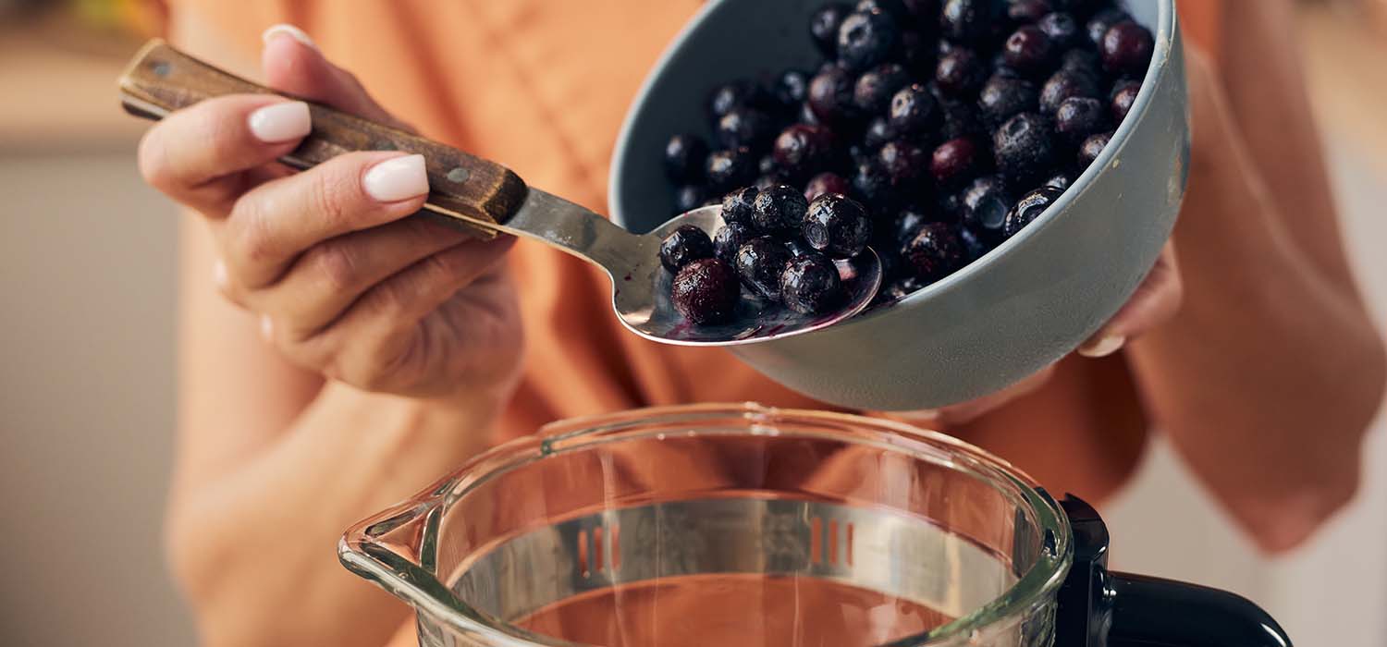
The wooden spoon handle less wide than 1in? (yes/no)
Yes
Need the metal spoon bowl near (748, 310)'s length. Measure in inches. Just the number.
2.4
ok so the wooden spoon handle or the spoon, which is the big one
spoon
